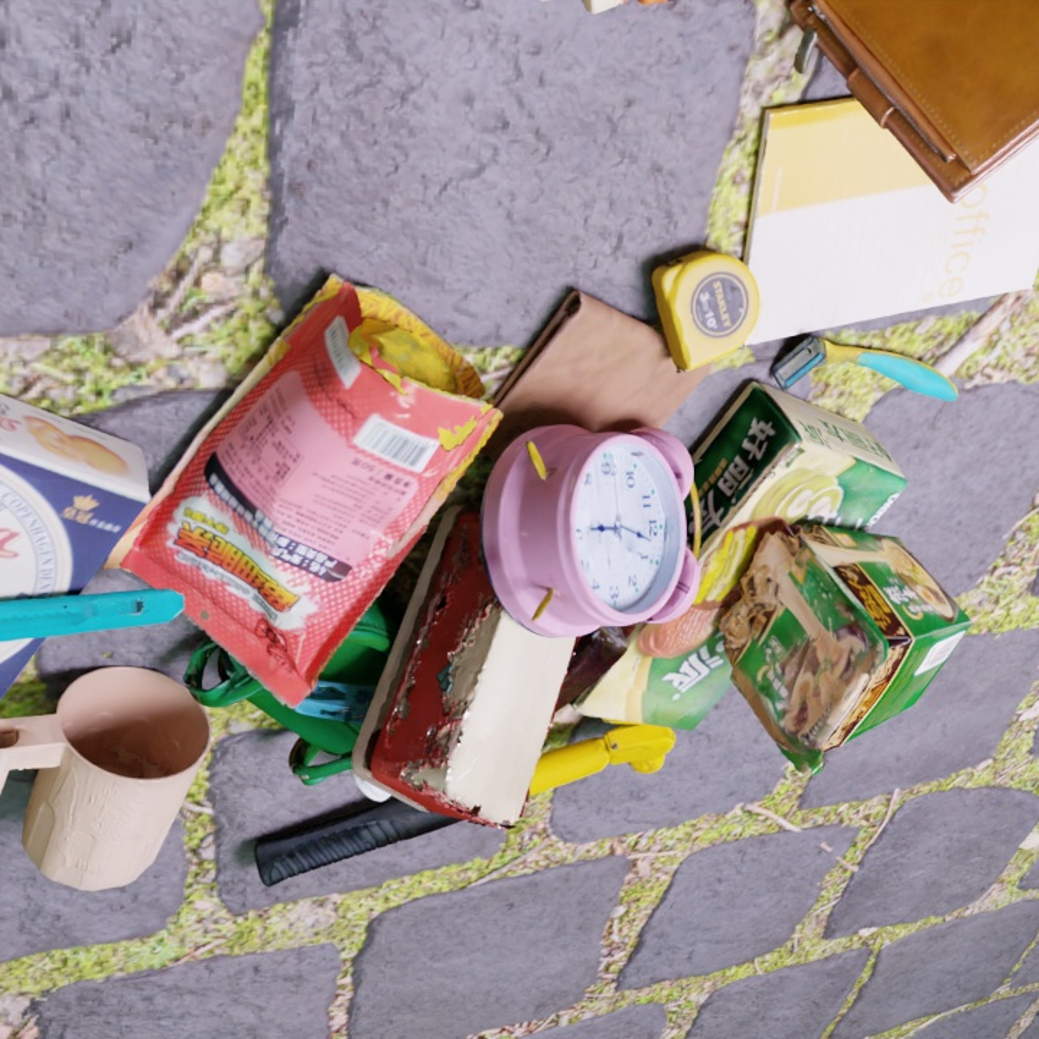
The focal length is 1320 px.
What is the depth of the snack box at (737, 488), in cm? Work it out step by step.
Edge pixels: (820, 406), (559, 720)
Actual size across the view ≈ 26.3 cm
Size in the image = √((820 - 559)² + (720 - 406)²) = 408 px
Distance = focal length · actual size / size in the image = 1320 · 26.3 / 408 = 85.1 cm
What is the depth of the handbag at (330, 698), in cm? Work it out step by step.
Edge pixels: (184, 673), (381, 673)
Actual size across the view ≈ 11.6 cm
Size in the image = 381 - 184 = 197 px
Distance = focal length · actual size / size in the image = 1320 · 11.6 / 197 = 77.7 cm
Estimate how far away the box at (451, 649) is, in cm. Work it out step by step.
Edge pixels: (476, 511), (373, 785)
Actual size across the view ≈ 16.4 cm
Size in the image = √((476 - 373)² + (785 - 511)²) = 293 px
Distance = focal length · actual size / size in the image = 1320 · 16.4 / 293 = 73.9 cm
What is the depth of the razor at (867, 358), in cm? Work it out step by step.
Edge pixels: (770, 373), (956, 388)
Actual size across the view ≈ 11.5 cm
Size in the image = √((956 - 770)² + (388 - 373)²) = 187 px
Distance = focal length · actual size / size in the image = 1320 · 11.5 / 187 = 81.2 cm
